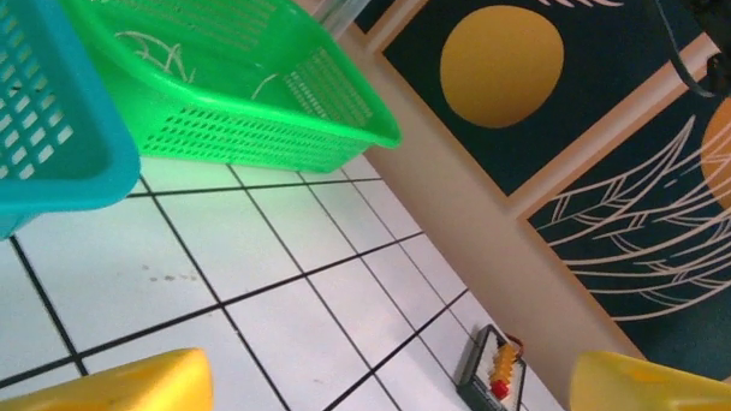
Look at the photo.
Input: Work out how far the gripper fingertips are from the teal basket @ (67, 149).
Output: approx. 19.0 cm
